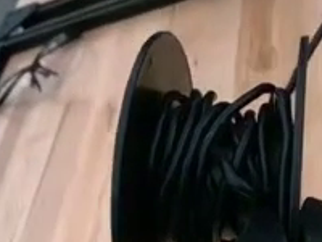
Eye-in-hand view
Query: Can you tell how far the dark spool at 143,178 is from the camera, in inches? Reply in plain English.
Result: The camera is separated from the dark spool at 143,178 by 4.7 in.
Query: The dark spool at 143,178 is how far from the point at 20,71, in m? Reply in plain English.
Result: Going straight from the point at 20,71 to the dark spool at 143,178 covers 0.616 m.
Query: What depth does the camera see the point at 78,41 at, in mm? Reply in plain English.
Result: Looking through the camera, the point at 78,41 is about 718 mm away.
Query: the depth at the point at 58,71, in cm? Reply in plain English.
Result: The distance between the lens and the point at 58,71 is 69.5 cm.
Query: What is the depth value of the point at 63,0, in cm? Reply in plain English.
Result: From the lens, the point at 63,0 is about 76.2 cm away.
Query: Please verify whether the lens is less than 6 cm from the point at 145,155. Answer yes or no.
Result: no
